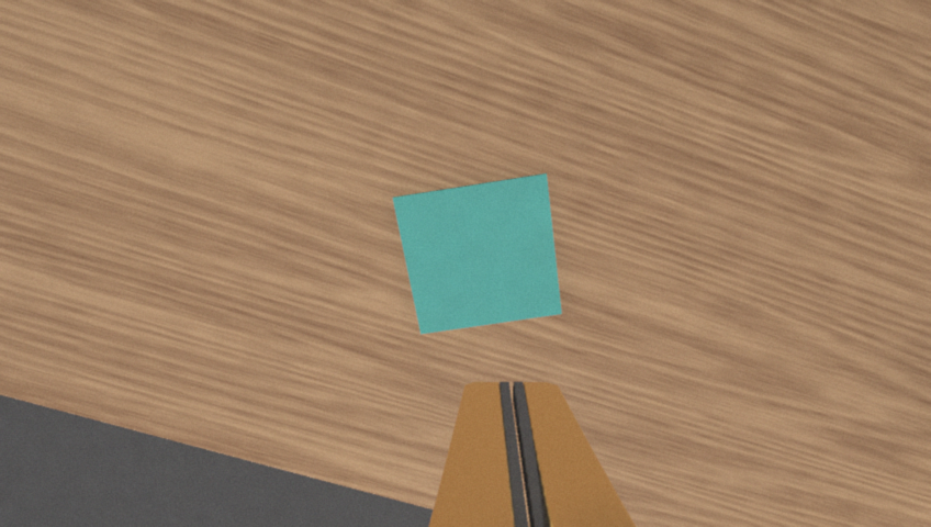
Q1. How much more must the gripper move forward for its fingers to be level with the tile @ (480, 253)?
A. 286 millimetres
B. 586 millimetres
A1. A.

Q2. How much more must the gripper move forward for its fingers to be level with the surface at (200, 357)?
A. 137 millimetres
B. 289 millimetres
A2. B.

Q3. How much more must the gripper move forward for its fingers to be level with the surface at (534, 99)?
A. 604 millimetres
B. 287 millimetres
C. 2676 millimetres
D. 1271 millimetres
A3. B.

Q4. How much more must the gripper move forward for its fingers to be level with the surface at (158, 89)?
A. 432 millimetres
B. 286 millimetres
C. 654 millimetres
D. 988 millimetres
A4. B.

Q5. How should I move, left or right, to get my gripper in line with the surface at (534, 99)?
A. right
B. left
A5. A.

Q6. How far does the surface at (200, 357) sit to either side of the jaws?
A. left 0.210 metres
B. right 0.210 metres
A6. A.

